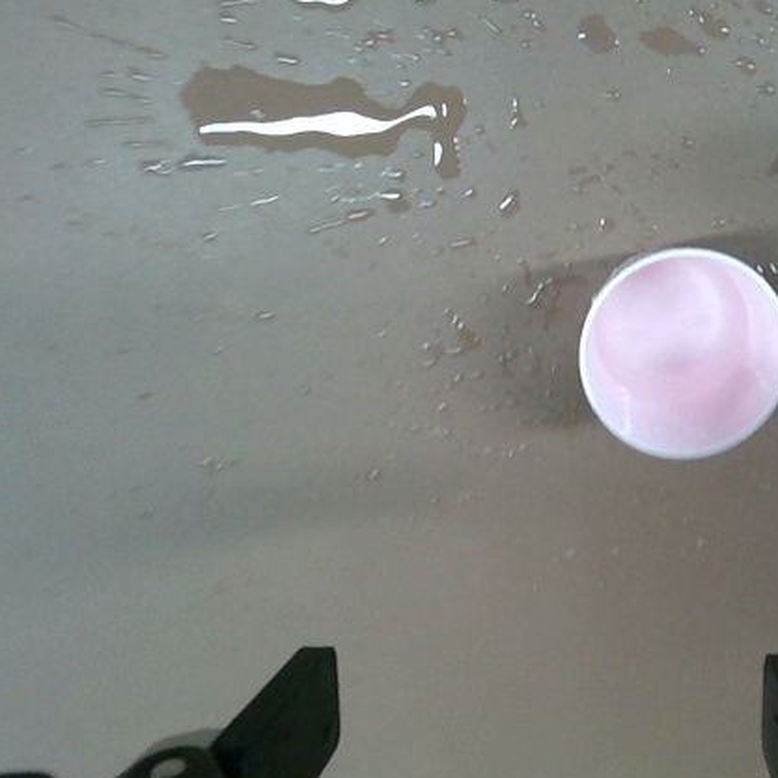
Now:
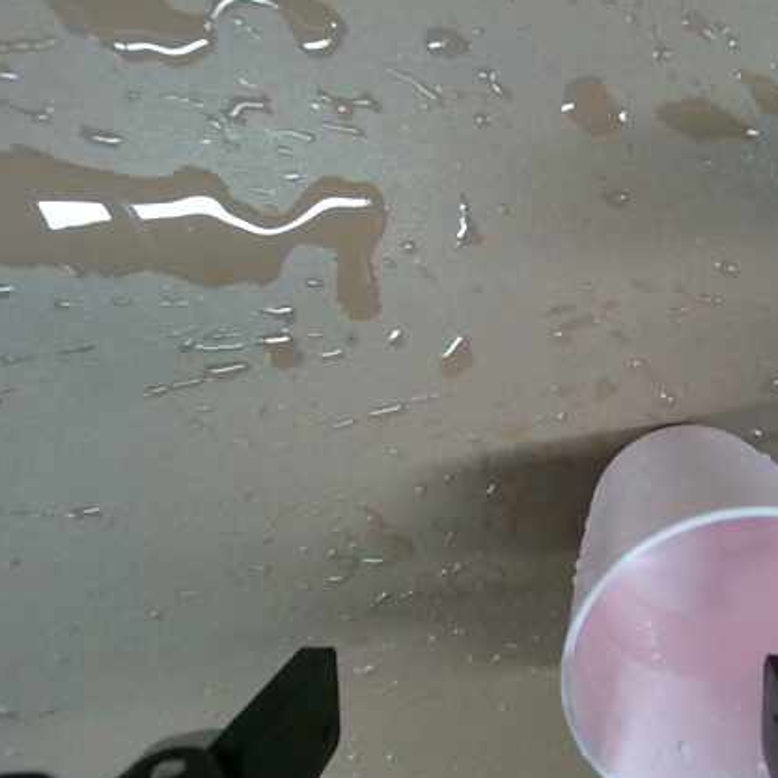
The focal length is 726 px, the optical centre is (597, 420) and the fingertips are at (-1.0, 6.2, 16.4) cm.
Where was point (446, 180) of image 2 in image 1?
[504, 84]
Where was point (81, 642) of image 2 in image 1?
[255, 411]
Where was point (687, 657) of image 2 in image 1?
[660, 393]
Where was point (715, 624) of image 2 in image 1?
[675, 382]
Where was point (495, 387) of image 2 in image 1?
[535, 225]
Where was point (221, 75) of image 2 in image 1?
[362, 17]
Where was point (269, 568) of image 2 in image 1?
[382, 356]
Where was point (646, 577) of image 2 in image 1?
[626, 334]
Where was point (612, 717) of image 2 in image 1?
[617, 408]
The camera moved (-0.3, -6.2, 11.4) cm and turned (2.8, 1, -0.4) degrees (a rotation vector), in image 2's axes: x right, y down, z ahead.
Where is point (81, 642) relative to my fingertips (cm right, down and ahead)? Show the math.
Match in image 1: (255, 411)
Lens distortion: small
Without the rotation = (255, 411) rotated by (-2.8, -1, 0.4) degrees = (239, 444)
Disparity in y = 444 - 642 = -198 px
Pixels from centre = 444 - 420 = 24 px
Depth = (focal length × move down - pixels from centre × move ahead) / disparity = (726 × (-6.2) - 24 × 11.4) / (-198) = (-4501.2 - 273.6) / (-198) = -4774.8 / (-198) = 24.1 cm
Right of the camera ≈ -17.4 cm
Down from the camera ≈ 7.5 cm
From the fingertips = (right, down, depth) - fingertips = (-17.4, 7.5, 24.1) - (-1.0, 6.2, 16.4) = (-16.4, 1.3, 7.7) cm
Between the fingers? no
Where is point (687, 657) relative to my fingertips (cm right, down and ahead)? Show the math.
Match in image 1: (660, 393)
Lens distortion: small
Without the rotation = (660, 393) rotated by (-2.8, -1, 0.4) degrees = (647, 429)
Disparity in y = 429 - 657 = -228 px
Pixels from centre = 429 - 420 = 9 px
Depth = (focal length × move down - pixels from centre × move ahead) / disparity = (726 × (-6.2) - 9 × 11.4) / (-228) = (-4501.2 - 102.6) / (-228) = -4603.8 / (-228) = 20.2 cm
Right of the camera = (x - centre x) × depth / focal length = (687 - 597) × 20.2 / 726 = 2.5 cm
Down from the camera = (y - centre y) × depth / focal length = (657 - 420) × 20.2 / 726 = 6.6 cm
From the fingertips = (right, down, depth) - fingertips = (2.5, 6.6, 20.2) - (-1.0, 6.2, 16.4) = (3.5, 0.4, 3.8) cm
Between the fingers? no
